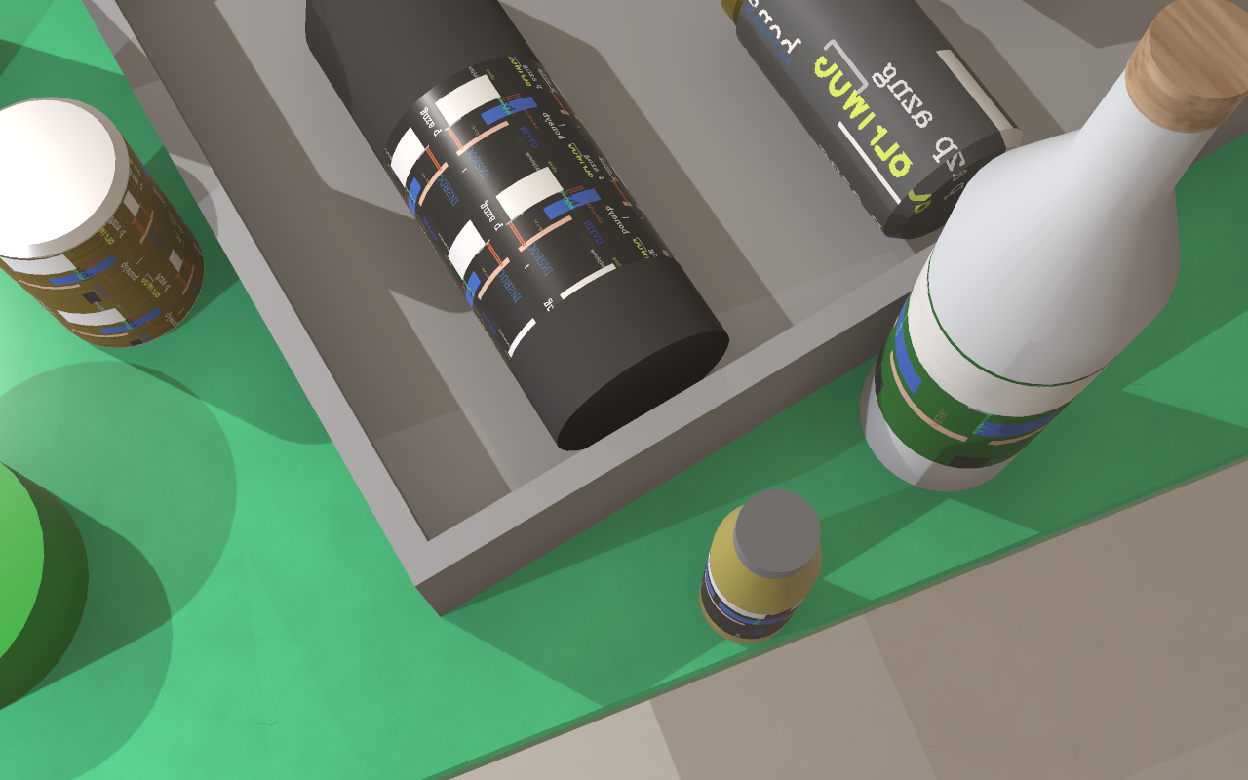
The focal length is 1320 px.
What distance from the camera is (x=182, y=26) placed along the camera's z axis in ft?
2.24

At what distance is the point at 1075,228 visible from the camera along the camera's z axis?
0.40 metres

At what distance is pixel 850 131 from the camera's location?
59.8cm

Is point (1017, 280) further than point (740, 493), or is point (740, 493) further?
point (740, 493)

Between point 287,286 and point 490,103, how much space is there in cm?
14.5

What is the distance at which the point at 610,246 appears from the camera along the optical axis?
54.9 cm

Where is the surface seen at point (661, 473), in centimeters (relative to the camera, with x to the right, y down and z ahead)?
(1.7, 3.7, 58.8)

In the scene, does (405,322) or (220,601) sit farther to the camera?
(405,322)

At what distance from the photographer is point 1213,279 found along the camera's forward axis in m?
0.64

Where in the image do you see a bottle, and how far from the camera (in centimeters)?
(1052, 261), 40.8 centimeters

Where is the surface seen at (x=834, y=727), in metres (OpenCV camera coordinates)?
(0.223, 0.358, 1.397)

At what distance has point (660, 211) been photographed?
0.65m

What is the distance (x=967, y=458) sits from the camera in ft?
1.81

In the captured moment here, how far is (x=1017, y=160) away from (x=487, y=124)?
23.6 cm

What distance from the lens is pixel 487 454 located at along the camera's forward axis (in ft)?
2.00

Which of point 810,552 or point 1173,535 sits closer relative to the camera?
point 810,552

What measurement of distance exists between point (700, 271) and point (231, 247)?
0.715ft

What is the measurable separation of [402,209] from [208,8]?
0.16 m
